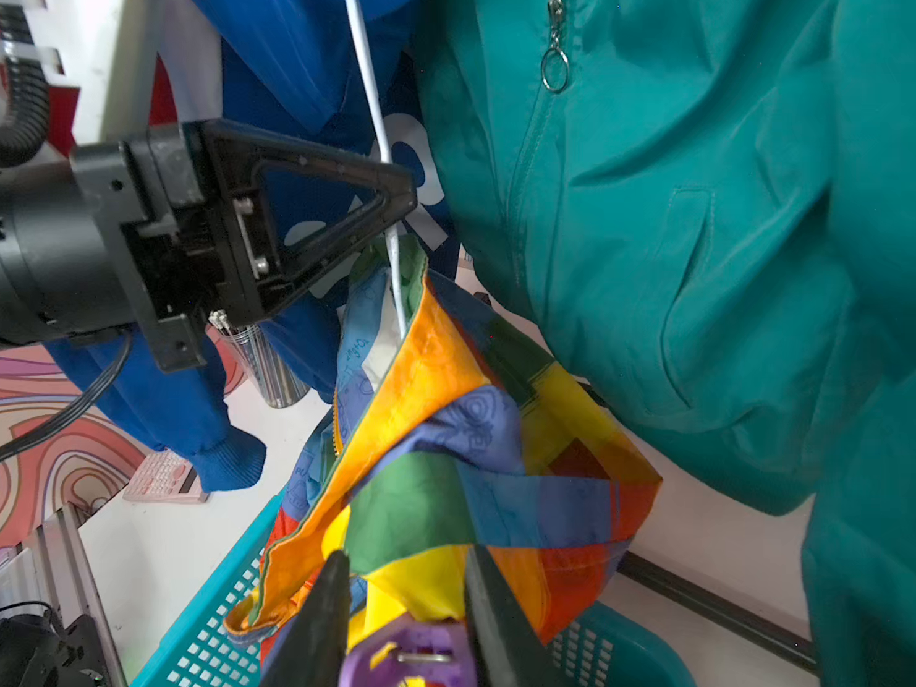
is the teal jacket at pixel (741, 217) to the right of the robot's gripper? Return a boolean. True
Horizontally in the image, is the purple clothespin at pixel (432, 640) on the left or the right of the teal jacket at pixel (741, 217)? Left
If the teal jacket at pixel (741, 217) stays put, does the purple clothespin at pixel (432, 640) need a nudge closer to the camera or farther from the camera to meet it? Farther
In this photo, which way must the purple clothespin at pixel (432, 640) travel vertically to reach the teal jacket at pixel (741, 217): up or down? Up
